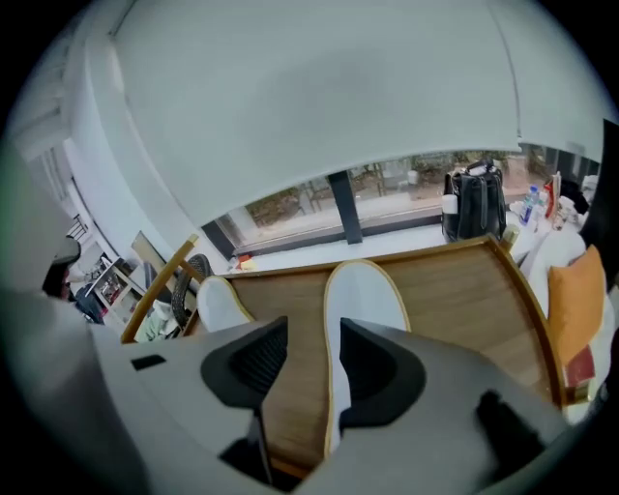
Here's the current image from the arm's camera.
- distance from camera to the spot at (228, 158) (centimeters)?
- 48.9 centimetres
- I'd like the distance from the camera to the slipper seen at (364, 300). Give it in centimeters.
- 18.2 centimetres
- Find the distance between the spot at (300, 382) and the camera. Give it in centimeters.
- 14.5 centimetres
